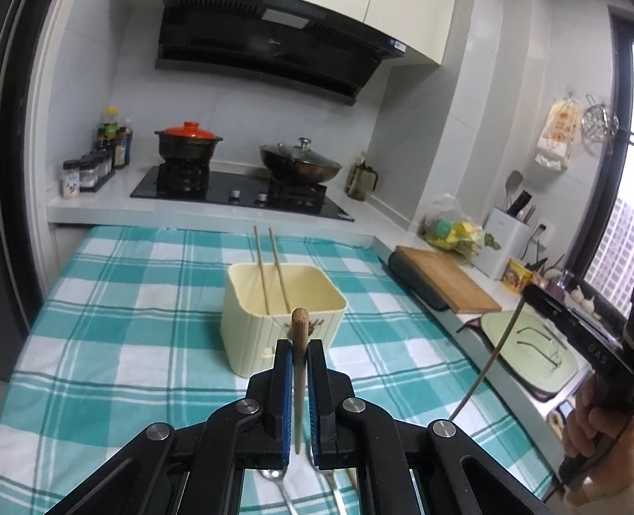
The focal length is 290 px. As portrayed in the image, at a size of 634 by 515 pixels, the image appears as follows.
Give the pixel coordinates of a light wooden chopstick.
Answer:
(299, 377)

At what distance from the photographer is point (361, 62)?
0.993 metres

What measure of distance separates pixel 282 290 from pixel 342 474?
0.983 ft

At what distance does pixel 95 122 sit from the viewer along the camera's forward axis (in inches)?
30.24

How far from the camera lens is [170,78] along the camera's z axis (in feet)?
3.053

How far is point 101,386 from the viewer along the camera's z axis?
280 millimetres

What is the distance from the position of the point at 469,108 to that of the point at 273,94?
82.2 centimetres

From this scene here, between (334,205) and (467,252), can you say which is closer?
(467,252)

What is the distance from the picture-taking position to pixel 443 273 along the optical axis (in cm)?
77.0

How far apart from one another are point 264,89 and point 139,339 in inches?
44.48

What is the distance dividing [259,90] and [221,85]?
0.163m

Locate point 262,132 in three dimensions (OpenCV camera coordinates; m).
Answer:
(-0.235, -0.561, 1.202)

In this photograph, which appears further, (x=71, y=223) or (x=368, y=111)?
(x=368, y=111)

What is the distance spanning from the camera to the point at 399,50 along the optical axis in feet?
2.793

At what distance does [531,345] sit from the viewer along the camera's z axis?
0.555 meters

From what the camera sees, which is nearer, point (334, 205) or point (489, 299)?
point (489, 299)

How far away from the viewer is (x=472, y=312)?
0.628m

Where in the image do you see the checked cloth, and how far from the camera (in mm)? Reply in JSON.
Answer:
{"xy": [120, 321], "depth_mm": 394}

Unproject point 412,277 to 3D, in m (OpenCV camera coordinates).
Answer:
(0.260, 0.051, 0.763)
